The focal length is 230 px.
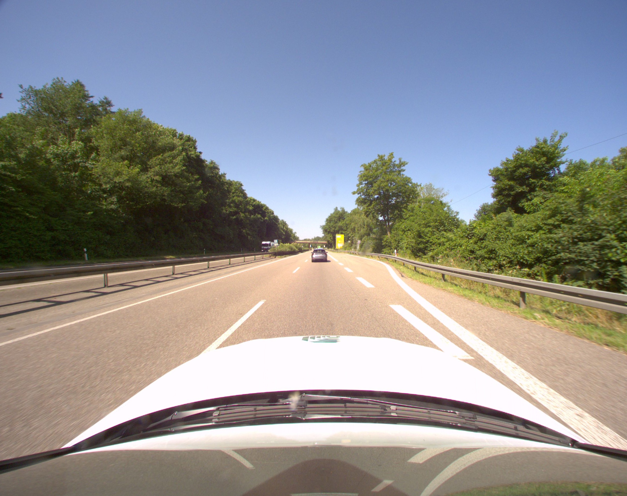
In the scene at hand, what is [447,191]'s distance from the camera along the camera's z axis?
59.6m

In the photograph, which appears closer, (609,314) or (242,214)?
(609,314)

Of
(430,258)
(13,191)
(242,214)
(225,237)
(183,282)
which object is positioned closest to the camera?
(183,282)

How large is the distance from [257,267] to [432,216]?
13486mm

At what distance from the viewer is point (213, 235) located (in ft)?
172

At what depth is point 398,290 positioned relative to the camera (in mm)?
8191

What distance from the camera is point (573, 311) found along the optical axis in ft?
16.9

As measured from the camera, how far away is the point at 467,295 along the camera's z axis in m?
7.19

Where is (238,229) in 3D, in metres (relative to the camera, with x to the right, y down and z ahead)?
(-23.04, -4.87, 68.36)

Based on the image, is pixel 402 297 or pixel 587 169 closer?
pixel 402 297

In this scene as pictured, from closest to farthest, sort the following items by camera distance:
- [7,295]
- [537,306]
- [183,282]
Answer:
[537,306] → [7,295] → [183,282]

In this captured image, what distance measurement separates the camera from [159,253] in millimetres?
33376

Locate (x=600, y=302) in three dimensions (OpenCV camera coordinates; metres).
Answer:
(4.83, 0.94, 4.00)

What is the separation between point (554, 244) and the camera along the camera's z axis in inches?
249

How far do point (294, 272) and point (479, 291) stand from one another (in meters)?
9.75

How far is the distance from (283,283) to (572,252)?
9223mm

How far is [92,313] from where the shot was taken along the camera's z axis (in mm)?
5797

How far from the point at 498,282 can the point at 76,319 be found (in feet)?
34.2

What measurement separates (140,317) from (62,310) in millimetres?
2620

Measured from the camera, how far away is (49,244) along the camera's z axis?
64.7 ft

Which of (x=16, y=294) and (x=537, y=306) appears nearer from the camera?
(x=537, y=306)

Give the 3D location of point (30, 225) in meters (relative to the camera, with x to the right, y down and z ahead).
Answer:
(-22.60, -1.65, 18.45)

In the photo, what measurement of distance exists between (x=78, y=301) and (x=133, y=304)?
178 cm
